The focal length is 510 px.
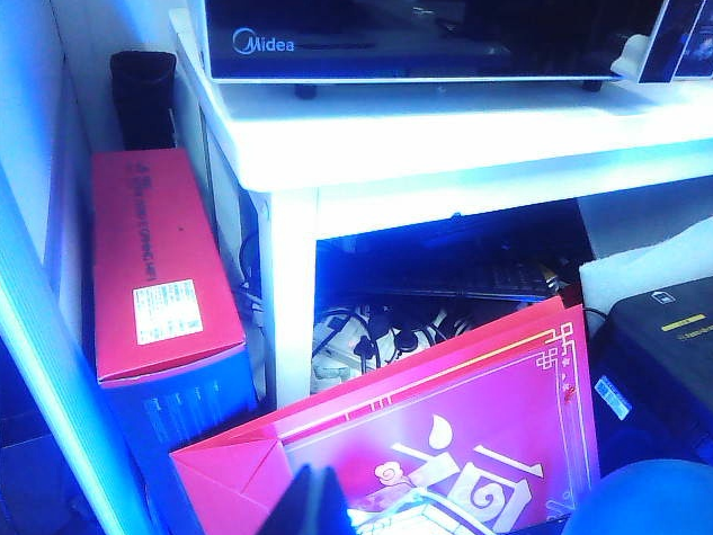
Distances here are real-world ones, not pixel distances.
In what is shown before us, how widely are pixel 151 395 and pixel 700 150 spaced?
0.59 meters

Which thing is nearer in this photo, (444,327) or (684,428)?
(684,428)

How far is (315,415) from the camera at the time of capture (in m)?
0.45

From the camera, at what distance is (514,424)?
0.52m

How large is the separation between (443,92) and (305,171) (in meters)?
0.17

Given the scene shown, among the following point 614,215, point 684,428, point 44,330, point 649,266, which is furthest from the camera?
point 614,215

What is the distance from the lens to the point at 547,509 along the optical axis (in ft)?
1.88

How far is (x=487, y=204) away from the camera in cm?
47.0

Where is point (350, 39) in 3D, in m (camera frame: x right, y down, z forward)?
(-0.004, -0.160, 0.362)

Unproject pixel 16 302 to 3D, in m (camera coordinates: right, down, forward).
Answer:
(-0.191, 0.020, 0.292)

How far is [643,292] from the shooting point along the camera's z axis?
67.2 centimetres

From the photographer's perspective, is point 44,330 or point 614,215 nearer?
point 44,330

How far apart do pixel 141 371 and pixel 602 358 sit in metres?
0.52

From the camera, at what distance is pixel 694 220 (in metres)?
0.67

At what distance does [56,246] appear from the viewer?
0.41 meters

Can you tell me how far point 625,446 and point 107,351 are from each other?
0.56 meters

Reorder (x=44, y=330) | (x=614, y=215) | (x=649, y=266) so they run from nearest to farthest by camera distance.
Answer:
(x=44, y=330) < (x=649, y=266) < (x=614, y=215)

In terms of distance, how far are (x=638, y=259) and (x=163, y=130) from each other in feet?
2.40

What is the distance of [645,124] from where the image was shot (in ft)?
1.53

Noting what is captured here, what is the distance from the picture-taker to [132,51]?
2.701ft

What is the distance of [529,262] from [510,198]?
0.39 m

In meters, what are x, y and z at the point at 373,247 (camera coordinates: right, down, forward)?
(0.028, -0.034, 0.857)

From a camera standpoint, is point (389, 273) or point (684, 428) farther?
point (389, 273)
